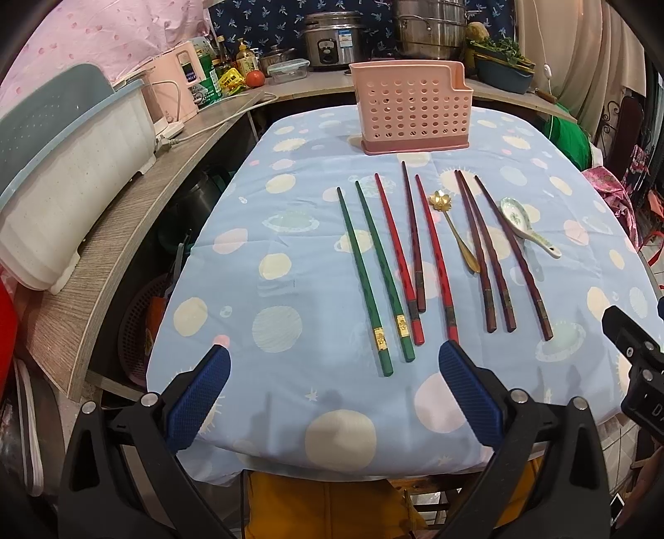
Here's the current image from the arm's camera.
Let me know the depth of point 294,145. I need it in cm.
43.8 cm
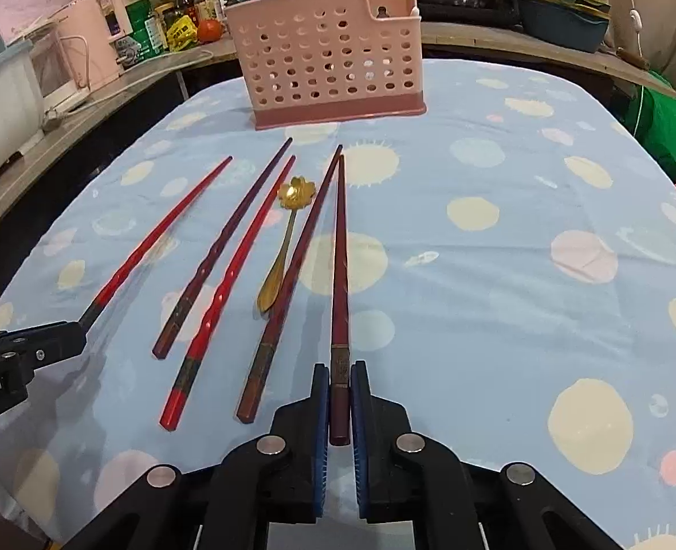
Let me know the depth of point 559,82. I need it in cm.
42.6 cm
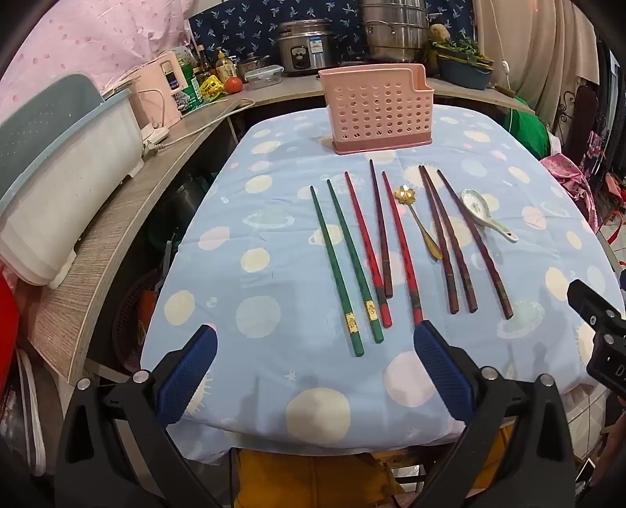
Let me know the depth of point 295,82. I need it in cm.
72.2 cm
